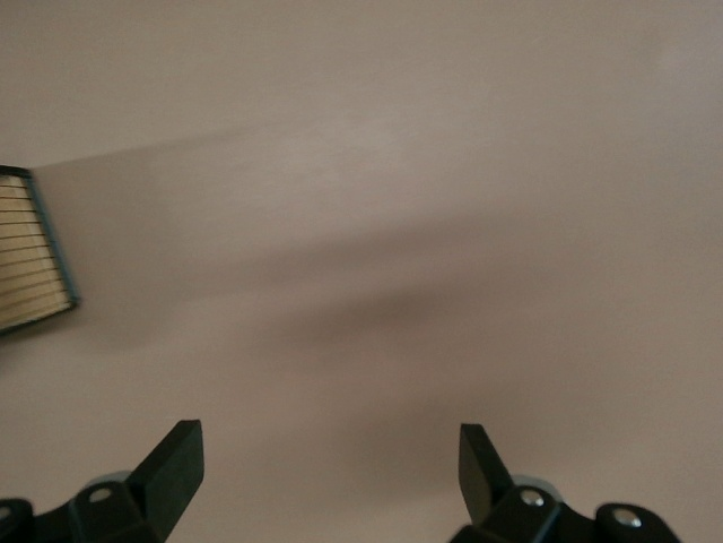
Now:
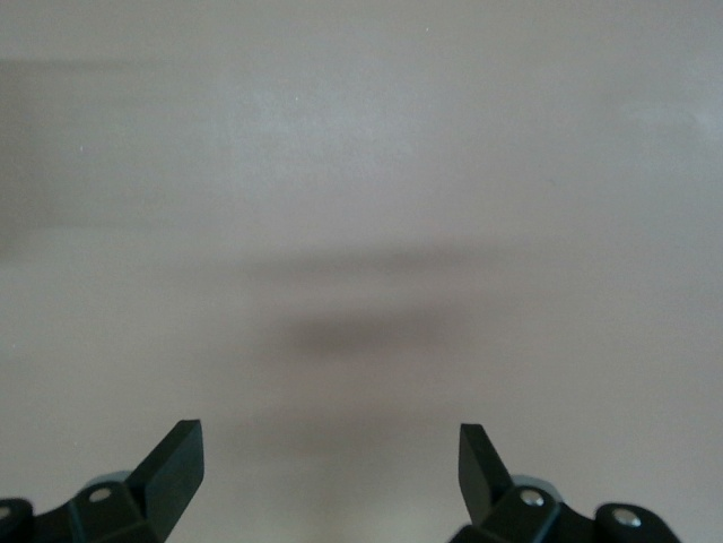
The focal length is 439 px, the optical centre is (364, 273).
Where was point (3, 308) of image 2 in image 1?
[157, 382]
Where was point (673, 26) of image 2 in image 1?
out of view
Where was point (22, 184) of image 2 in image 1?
[160, 263]
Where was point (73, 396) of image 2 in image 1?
[231, 457]
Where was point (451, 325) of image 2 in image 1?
[595, 334]
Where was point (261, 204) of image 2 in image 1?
[390, 244]
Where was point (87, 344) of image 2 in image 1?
[238, 406]
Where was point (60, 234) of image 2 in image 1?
[200, 304]
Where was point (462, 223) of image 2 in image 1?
[596, 230]
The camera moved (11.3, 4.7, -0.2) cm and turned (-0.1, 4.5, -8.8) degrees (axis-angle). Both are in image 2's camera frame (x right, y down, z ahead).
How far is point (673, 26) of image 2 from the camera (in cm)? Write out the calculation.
In image 1: out of view, so can't triangulate
Depth ≈ 48.8 cm
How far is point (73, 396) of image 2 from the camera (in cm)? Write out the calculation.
In image 1: (231, 457)
Lens distortion: small
With the camera's turn undone = (231, 457) rotated by (0.1, -4.5, 8.8) degrees = (165, 436)
Shift in x = 165 − 73 = 92 px
Pixels from centre = 165 − 364 = -199 px
Depth = (focal length × move right − pixels from centre × move ahead) ÷ shift = (439 × 11.3 − (-199) × (-0.2)) ÷ 92 = (4960.7 − 39.8) ÷ 92 = 4920.9 ÷ 92 = 53.5 cm
